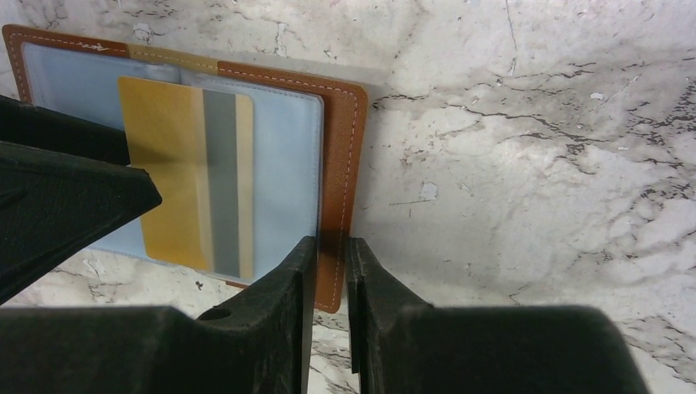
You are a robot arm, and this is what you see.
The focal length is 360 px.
nearer of pixel x=343, y=141 and pixel x=312, y=365	pixel x=343, y=141
camera-to-pixel x=461, y=194 distance (mm)	141
pixel x=472, y=284 observed depth (mm)	155
camera range to pixel x=485, y=69 (mm)	122
